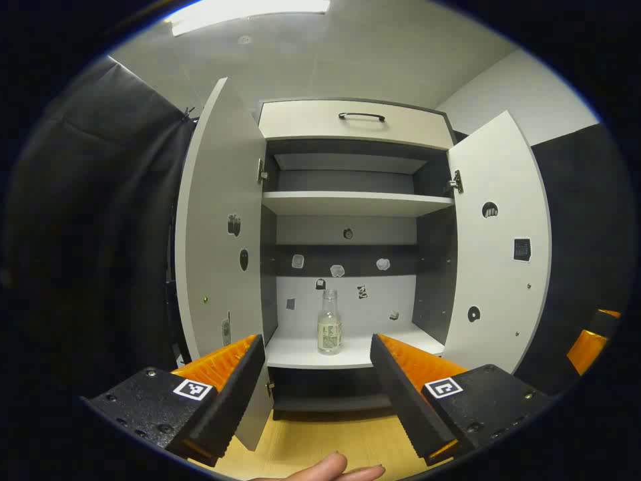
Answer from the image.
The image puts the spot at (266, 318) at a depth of 52.9 cm.
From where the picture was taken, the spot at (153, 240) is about 61.9 cm away.
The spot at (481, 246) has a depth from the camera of 34.9 cm.
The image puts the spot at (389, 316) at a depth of 68.3 cm.
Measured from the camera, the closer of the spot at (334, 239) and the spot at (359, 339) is the spot at (359, 339).
